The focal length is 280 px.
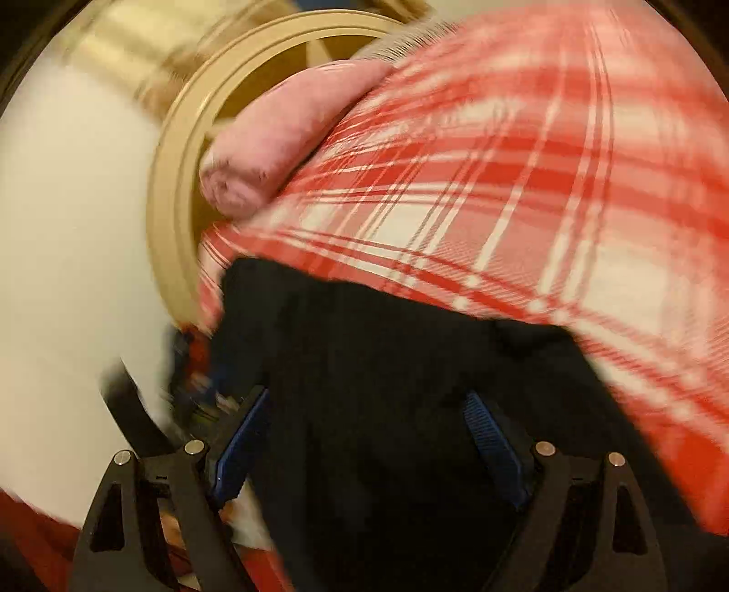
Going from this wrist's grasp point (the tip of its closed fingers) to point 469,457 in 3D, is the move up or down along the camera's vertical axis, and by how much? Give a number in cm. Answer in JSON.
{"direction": "down", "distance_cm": 2.5}

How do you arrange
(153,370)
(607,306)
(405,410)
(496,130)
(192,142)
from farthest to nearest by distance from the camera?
(153,370)
(192,142)
(496,130)
(405,410)
(607,306)

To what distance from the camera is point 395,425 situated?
126 millimetres

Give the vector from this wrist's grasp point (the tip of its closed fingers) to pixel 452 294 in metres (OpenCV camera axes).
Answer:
(0.045, -0.047, 0.016)

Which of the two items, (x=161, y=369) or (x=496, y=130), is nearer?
(x=496, y=130)

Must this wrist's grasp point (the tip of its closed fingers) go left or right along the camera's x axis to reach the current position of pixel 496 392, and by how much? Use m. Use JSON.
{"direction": "right", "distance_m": 0.054}

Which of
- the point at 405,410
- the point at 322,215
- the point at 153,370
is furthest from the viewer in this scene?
the point at 153,370

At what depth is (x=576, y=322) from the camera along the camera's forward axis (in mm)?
97

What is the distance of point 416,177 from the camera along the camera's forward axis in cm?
22.3

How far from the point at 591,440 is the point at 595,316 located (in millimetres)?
52

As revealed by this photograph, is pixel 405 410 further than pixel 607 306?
Yes

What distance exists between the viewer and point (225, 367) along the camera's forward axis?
0.257 metres

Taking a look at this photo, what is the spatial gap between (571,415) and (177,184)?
1.136m

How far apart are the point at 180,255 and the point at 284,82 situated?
0.698 meters

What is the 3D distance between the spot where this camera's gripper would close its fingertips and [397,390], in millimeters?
14

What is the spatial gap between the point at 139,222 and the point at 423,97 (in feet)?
3.323

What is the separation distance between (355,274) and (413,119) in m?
0.259

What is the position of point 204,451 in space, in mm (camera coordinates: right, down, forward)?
(-49, 41, 66)

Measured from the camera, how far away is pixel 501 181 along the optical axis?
0.515 ft

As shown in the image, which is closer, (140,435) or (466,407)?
(466,407)

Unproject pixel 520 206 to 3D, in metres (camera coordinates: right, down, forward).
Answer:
(0.091, -0.064, 0.140)

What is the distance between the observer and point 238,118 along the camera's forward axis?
0.518 meters

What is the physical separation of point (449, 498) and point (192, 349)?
916 millimetres

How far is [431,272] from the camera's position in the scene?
0.161 metres

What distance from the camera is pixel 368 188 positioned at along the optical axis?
0.272m

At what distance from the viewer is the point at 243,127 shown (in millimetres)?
480

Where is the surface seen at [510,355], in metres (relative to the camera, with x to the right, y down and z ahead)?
(0.063, 0.018, 0.111)
